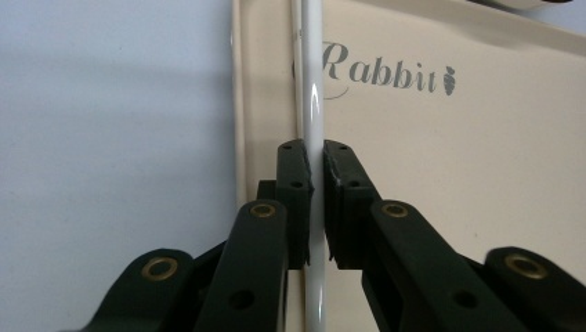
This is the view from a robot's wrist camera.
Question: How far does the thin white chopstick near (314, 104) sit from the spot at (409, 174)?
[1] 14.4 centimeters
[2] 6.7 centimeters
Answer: 2

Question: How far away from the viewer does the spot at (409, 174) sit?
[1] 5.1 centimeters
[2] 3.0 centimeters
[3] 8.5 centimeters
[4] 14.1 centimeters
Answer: 4

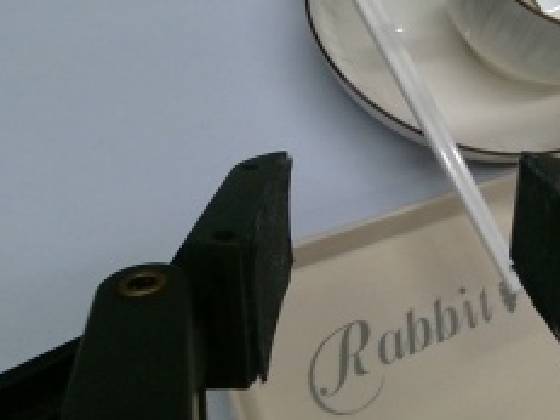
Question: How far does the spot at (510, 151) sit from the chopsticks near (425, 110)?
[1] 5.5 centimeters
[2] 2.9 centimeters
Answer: 1

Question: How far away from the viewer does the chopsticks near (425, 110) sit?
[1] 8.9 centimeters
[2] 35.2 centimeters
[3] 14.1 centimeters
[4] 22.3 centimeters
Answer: 4

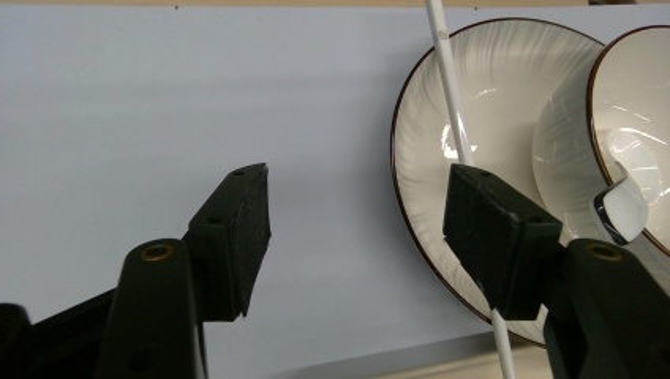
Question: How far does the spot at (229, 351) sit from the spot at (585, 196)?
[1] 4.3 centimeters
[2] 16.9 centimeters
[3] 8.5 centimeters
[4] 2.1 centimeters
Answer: 2

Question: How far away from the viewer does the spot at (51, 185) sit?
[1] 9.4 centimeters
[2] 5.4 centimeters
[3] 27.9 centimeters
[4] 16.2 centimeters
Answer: 4

